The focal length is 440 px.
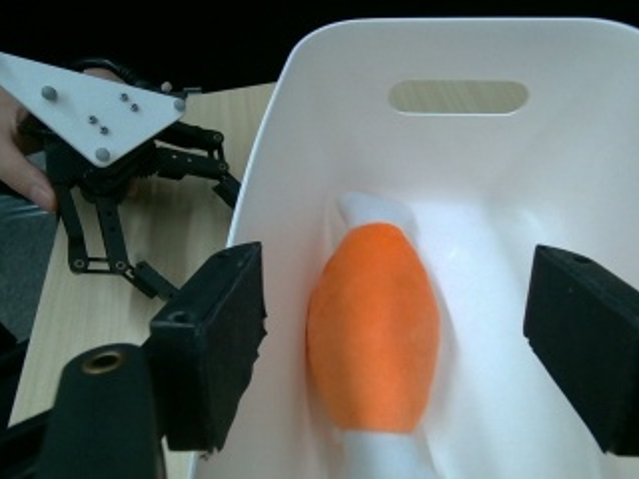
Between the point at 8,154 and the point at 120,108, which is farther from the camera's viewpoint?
the point at 8,154

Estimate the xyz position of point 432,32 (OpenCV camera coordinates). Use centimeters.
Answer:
(6.3, -11.4, 23.5)

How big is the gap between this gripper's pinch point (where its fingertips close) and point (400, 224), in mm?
205

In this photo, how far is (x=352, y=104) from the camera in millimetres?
276

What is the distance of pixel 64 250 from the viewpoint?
0.352m

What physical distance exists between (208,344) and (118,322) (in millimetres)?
275

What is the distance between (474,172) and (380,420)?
19.0 centimetres

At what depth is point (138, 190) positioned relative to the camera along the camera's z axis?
15.01 inches

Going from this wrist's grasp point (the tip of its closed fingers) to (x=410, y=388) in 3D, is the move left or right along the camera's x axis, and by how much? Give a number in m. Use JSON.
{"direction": "right", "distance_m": 0.030}

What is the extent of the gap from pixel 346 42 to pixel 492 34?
8.0cm

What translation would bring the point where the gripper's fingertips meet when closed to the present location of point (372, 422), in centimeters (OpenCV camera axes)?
(0.9, 8.6, 10.6)

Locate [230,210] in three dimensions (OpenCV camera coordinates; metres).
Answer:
(-0.071, -0.024, 0.360)

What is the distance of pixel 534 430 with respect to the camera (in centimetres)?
24.0

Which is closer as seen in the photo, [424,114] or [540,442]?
[540,442]

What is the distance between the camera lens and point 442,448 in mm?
240

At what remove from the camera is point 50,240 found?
1.190m

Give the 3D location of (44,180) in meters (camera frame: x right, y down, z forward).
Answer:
(-0.165, -0.036, 0.275)

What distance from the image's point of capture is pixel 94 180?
27.8 cm

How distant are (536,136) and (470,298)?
0.384 feet

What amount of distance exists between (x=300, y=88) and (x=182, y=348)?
20.2cm

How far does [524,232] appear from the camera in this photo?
0.314m

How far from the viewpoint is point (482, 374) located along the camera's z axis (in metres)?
0.261

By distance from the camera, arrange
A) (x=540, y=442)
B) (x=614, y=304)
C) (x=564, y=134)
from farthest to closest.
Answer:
(x=564, y=134) > (x=540, y=442) > (x=614, y=304)

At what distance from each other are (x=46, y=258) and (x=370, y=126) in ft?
3.735

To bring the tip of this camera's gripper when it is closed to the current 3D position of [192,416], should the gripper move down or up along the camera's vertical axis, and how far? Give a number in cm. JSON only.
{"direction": "down", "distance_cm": 2.2}

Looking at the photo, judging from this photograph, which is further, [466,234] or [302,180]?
[466,234]

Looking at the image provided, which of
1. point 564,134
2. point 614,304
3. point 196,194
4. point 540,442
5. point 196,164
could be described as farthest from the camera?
point 196,194
